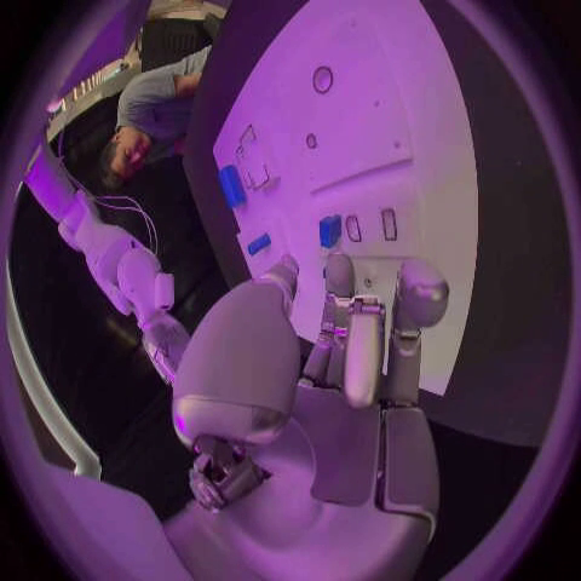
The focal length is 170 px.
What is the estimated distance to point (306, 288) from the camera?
0.750ft

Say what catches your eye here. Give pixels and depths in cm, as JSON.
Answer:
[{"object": "board", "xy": [400, 134], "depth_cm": 7.9}]

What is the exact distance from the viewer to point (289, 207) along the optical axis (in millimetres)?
185

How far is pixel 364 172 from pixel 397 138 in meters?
0.034

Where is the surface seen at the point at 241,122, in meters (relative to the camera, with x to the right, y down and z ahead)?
(-0.071, -0.178, 0.172)

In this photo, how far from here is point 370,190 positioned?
11.3cm

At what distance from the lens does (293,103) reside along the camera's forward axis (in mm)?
117

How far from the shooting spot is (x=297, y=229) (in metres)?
0.191

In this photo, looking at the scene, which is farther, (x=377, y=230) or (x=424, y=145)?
(x=377, y=230)

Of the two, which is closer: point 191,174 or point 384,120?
point 384,120

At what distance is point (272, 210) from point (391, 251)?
0.494 feet

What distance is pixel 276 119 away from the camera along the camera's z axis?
0.137 meters

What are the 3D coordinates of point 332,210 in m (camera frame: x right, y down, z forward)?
(0.036, -0.059, 0.146)

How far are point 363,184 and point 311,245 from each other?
0.083 m

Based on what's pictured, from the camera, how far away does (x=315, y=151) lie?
0.128m

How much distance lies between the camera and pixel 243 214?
0.874ft

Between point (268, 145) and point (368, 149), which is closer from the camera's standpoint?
point (368, 149)

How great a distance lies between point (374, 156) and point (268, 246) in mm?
180
